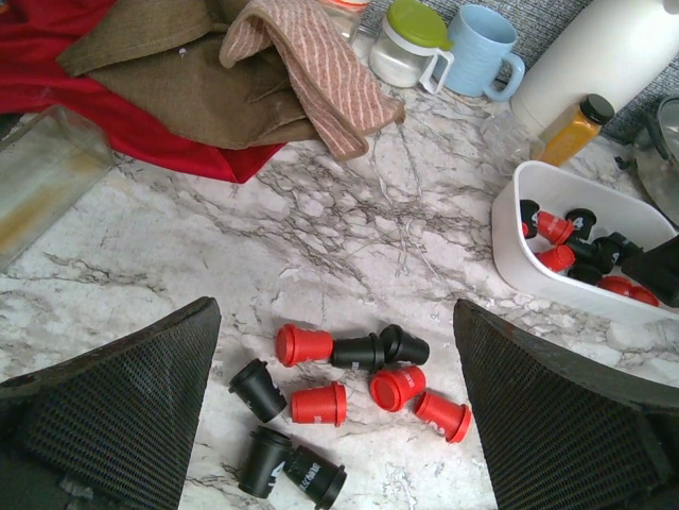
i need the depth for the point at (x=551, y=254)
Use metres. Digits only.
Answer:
0.477
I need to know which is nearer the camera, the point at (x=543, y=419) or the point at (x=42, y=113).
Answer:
point at (x=543, y=419)
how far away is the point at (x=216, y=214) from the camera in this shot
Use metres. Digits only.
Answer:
0.406
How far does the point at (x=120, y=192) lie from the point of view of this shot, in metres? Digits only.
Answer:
0.385
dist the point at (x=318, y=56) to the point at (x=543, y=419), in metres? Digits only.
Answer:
0.414
